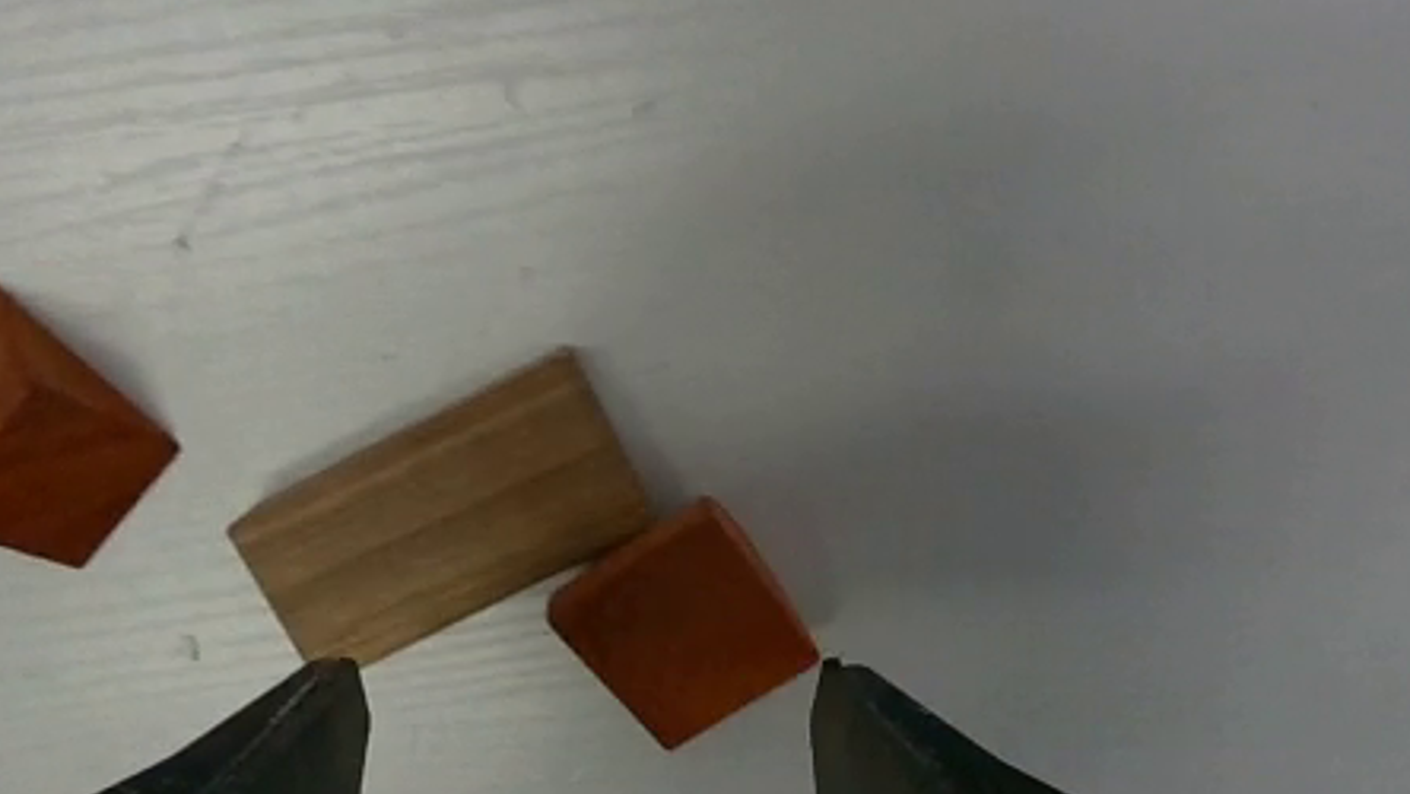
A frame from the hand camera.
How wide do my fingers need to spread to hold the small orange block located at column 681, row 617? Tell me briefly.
Around 3.1 cm, I'd say.
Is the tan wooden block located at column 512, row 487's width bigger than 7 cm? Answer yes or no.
no
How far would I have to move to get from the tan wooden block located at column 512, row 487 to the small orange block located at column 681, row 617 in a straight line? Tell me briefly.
3.2 cm or so.
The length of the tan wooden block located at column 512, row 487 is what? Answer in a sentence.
It's about 5.9 cm long.
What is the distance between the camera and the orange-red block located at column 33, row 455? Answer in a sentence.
The camera is 19.0 cm from the orange-red block located at column 33, row 455.
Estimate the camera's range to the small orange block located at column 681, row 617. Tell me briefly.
Somewhere near 18.9 cm.
